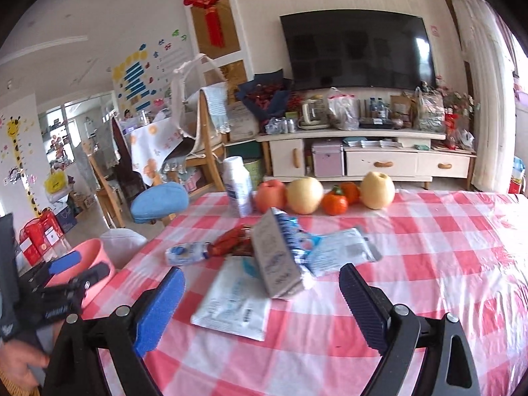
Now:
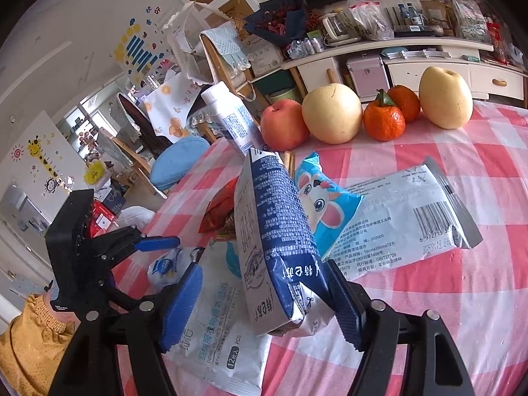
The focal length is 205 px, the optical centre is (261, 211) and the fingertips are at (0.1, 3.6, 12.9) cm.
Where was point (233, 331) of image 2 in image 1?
[247, 302]
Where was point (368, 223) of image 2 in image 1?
[324, 251]
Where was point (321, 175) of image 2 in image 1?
[300, 228]
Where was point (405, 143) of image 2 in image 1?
[345, 217]
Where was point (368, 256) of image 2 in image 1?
[324, 264]
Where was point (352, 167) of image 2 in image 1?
[313, 227]
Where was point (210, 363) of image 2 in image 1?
[231, 320]
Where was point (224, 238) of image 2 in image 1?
[238, 255]
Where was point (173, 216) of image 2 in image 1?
[176, 244]
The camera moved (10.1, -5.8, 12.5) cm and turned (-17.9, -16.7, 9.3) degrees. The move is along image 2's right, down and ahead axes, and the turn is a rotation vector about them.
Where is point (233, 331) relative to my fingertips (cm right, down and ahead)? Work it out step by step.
In image 1: (247, 302)
Lens distortion: significant, but it mostly cancels in the depth
Without the rotation = (247, 302) rotated by (17.9, 16.7, -9.3) degrees = (316, 230)
Parallax in y = 230 - 331 = -101 px
Pixels from centre = 230 - 211 = 19 px
Depth = (focal length · move down - pixels from centre · move ahead) / parallax = (205 · (-5.8) - 19 · 12.5) / (-101) = (-1189 - 237.5) / (-101) = -1426.5 / (-101) = 14.1 cm
Right of the camera ≈ -2.2 cm
Down from the camera ≈ 9.5 cm
Offset = (right, down, depth) - fingertips = (-2.2, 9.5, 14.1) - (0.1, 3.6, 12.9) = (-2.3, 5.9, 1.2) cm
Would the fingertips close on that exact spot? no
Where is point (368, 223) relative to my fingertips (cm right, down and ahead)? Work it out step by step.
In image 1: (324, 251)
Lens distortion: significant, but it mostly cancels in the depth
Without the rotation = (324, 251) rotated by (17.9, 16.7, -9.3) degrees = (399, 170)
Parallax in y = 170 - 223 = -53 px
Pixels from centre = 170 - 211 = -41 px
Depth = (focal length · move down - pixels from centre · move ahead) / parallax = (205 · (-5.8) - (-41) · 12.5) / (-53) = (-1189 - (-512.5)) / (-53) = -676.5 / (-53) = 12.8 cm
Right of the camera ≈ 7.5 cm
Down from the camera ≈ 0.9 cm
Offset = (right, down, depth) - fingertips = (7.5, 0.9, 12.8) - (0.1, 3.6, 12.9) = (7.4, -2.7, -0.1) cm
Would the fingertips close on that exact spot? no
